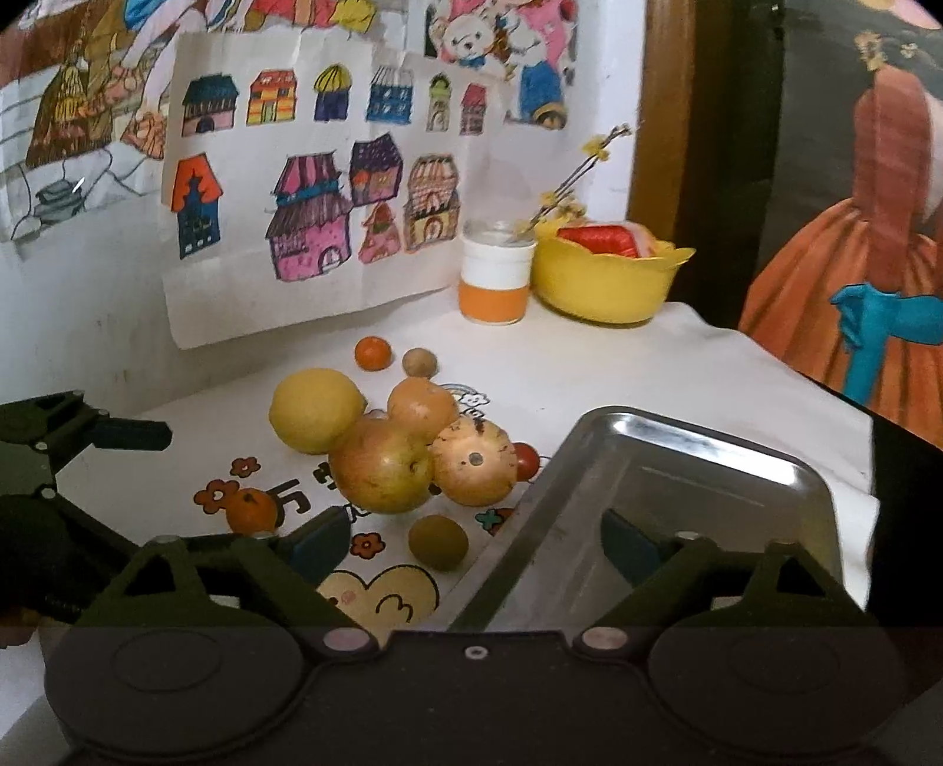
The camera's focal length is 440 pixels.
(1) Should someone behind the camera, looking the same way, grab the metal tray at [672, 477] with their right or left hand if they want to reach across their body?
Solution: left
(2) If this photo were printed as a transparency, would the metal tray at [672, 477] appear on the left or right when viewed face-down?
Solution: left
